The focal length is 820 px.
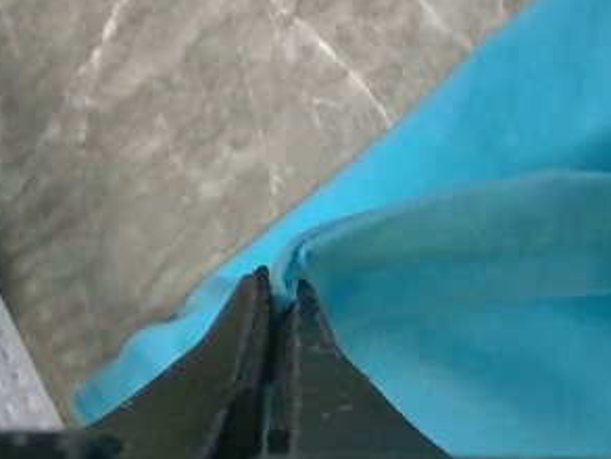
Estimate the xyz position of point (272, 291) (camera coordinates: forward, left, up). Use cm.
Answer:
(13.9, 0.6, -1.0)

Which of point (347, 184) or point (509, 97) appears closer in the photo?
point (509, 97)

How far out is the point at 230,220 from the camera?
291 mm

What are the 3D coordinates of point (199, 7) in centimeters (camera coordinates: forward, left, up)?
(28.4, 3.7, 7.8)

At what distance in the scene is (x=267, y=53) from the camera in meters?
0.276

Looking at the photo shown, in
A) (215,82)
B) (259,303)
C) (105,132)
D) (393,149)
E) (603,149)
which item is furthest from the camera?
(105,132)

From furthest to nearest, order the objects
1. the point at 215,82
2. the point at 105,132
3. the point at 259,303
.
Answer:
the point at 105,132 → the point at 215,82 → the point at 259,303

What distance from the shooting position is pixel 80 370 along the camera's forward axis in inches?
12.86

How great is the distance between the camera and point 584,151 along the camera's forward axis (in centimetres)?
23.3

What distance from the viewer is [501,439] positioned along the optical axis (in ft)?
0.840

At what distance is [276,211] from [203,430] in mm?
204

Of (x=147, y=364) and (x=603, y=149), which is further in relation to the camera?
(x=147, y=364)

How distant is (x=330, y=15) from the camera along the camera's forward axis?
0.872ft

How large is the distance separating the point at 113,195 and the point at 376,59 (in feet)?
0.375

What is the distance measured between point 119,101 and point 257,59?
59mm

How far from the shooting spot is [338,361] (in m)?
0.104

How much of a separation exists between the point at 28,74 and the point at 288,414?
0.869 ft

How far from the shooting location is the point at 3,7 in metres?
0.318

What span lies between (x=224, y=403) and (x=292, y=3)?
204 millimetres

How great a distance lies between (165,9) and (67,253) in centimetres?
10.3

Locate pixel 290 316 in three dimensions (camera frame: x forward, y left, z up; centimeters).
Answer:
(12.4, 0.2, -1.3)

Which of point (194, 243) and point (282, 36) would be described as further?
point (194, 243)

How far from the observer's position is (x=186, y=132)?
0.293m
